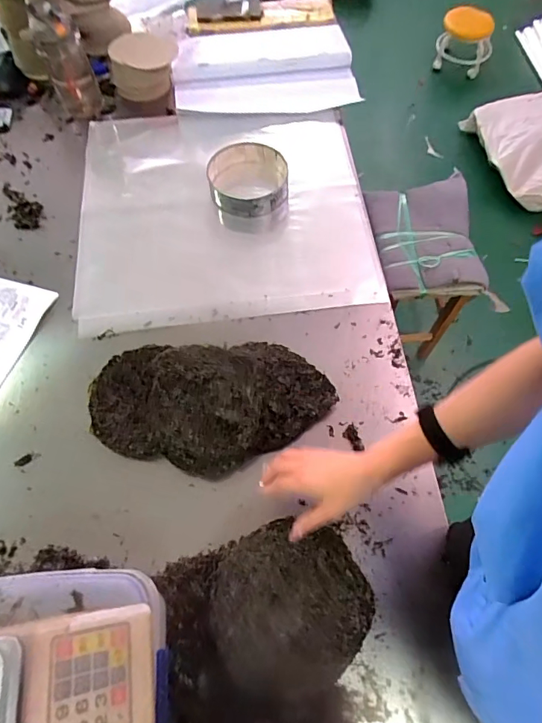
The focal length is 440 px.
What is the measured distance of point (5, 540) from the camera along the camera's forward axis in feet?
2.32

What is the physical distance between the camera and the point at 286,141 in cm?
118.5

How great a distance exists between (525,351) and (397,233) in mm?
882

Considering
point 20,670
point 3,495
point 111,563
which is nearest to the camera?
point 20,670

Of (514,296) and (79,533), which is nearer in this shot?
(79,533)

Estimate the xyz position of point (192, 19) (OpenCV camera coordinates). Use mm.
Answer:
(-224, -994, 1378)

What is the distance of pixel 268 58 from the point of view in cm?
126.3

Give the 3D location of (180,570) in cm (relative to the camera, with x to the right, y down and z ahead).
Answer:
(-13.5, 31.6, 66.4)

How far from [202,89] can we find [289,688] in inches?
54.20

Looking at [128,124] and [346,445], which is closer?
[346,445]

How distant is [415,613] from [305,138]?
1.11 m

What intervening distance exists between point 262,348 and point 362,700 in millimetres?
573

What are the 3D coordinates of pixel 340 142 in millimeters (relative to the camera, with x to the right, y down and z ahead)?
(186, -572, 1185)

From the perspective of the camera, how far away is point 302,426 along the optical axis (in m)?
0.76

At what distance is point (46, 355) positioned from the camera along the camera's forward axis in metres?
0.87

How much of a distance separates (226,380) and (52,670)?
0.44 meters

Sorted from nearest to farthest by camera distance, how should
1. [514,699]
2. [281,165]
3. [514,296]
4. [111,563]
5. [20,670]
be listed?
[514,699] → [20,670] → [111,563] → [281,165] → [514,296]

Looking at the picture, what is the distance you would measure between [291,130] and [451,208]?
21.40 inches

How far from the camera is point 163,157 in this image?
116.5cm

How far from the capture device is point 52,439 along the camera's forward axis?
79.0 centimetres

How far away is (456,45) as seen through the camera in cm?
199.1

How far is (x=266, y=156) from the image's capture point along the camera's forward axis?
3.473 feet

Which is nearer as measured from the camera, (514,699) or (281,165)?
(514,699)
